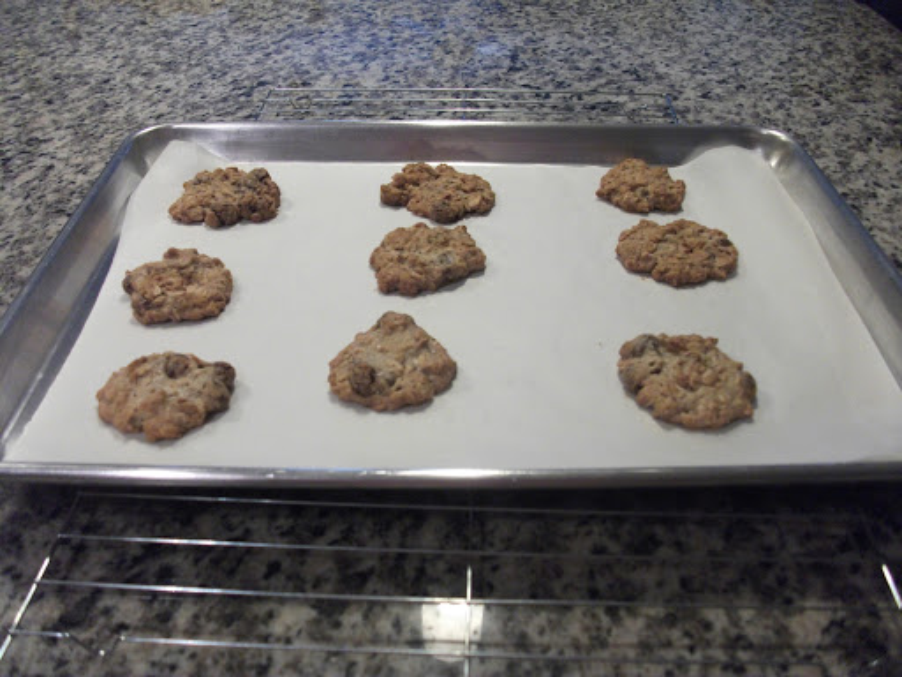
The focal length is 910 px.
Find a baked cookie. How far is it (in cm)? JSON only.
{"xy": [166, 395], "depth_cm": 48.0}
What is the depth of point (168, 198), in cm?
61.6
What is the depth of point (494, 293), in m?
0.557
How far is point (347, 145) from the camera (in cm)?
64.8
